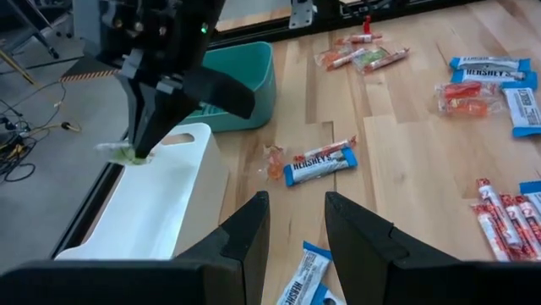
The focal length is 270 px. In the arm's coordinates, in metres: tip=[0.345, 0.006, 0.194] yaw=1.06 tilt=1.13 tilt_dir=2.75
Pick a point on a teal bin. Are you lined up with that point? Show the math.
Teal bin: at (243, 60)
Where the gripper would land if lowered vertically: below the image
Offset right in the image: about -0.096 m
Offset up in the image: about 0.400 m
Image right, in the arm's axes = (cos(yaw), sin(yaw)) = (cos(1.06), sin(1.06)) = (0.489, 0.872)
Image up, in the arm's axes = (-sin(yaw), cos(yaw)) = (-0.872, 0.489)
Move = offset right * image right + offset up * image up = -0.096 * (0.489, 0.872) + 0.400 * (-0.872, 0.489) = (-0.396, 0.112) m
New position = tip + move = (0.345, 0.006) + (-0.396, 0.112) = (-0.051, 0.118) m
Distance to move = sqrt((-0.396)^2 + 0.112^2) = 0.412 m
Lined up (within 0.02 m)? 0.412 >= 0.02, so no
